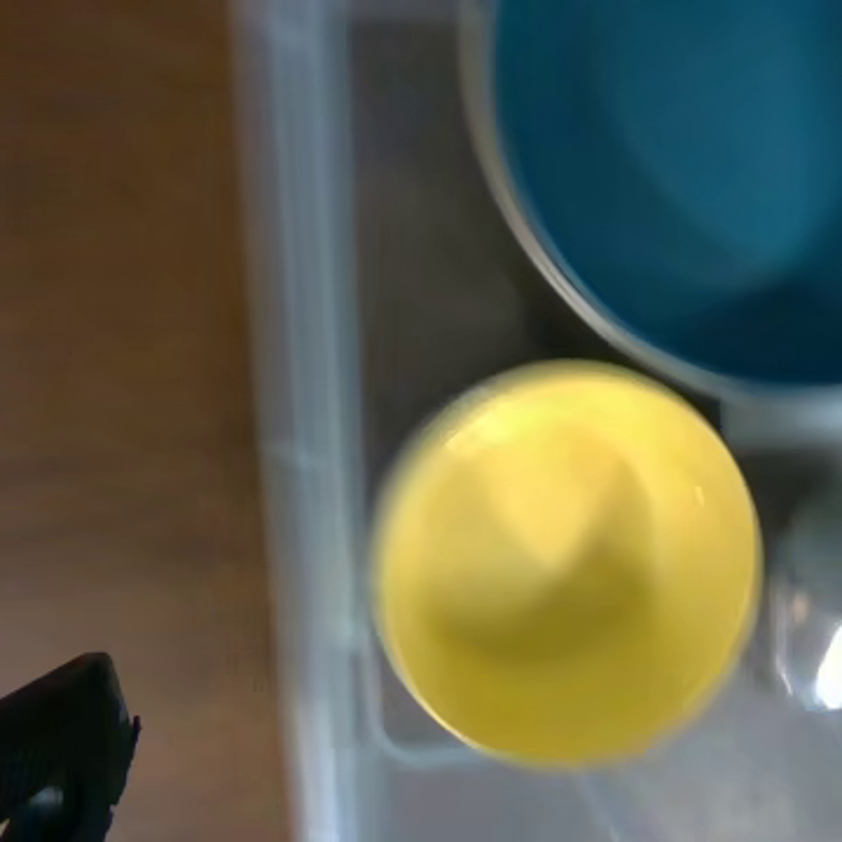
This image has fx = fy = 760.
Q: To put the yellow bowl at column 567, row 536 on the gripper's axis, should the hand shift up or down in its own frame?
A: The gripper should go down.
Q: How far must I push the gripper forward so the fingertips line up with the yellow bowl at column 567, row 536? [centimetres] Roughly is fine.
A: 17 centimetres.
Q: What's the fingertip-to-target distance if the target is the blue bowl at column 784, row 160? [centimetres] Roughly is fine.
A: My estimate: 24 centimetres.
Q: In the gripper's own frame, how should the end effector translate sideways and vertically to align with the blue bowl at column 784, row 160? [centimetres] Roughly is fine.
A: Move 10 centimetres to the right and 4 centimetres up.
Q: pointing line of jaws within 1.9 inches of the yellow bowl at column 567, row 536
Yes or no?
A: no
